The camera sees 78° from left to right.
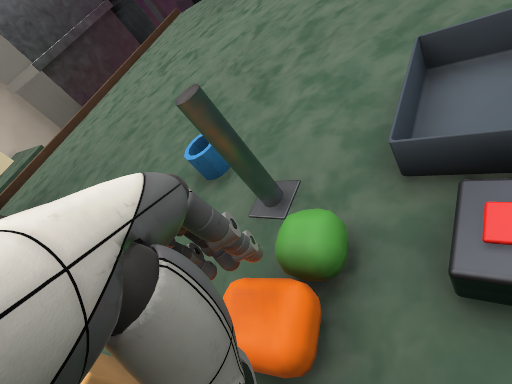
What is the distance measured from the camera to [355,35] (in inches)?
19.16

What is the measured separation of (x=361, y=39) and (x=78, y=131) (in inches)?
42.82

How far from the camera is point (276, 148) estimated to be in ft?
1.358

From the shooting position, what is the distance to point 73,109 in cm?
197.7

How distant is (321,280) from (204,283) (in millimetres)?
174

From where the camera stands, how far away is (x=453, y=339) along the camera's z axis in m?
0.190

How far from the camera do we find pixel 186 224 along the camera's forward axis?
152 mm

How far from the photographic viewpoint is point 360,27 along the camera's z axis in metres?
0.494

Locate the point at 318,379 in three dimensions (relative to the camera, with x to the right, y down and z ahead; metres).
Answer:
(0.043, 0.129, 0.216)

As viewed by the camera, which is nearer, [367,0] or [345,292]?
[345,292]

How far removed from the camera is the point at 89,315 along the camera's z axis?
62 millimetres

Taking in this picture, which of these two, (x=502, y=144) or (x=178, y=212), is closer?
(x=178, y=212)

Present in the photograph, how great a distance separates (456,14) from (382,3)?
153 mm

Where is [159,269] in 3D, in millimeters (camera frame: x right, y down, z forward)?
(-25, 20, 83)

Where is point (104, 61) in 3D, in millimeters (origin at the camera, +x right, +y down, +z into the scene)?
(-965, -831, 2006)

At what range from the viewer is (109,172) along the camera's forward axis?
0.710 m

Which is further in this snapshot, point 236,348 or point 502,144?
point 502,144

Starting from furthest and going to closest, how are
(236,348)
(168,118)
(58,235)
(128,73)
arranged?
1. (128,73)
2. (168,118)
3. (236,348)
4. (58,235)

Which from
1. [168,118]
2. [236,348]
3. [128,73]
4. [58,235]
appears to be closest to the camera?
[58,235]

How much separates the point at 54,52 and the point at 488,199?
85.93 inches

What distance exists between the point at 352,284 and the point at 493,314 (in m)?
0.088

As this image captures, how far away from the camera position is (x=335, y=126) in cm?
37.6

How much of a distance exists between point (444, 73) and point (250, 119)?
0.885 ft
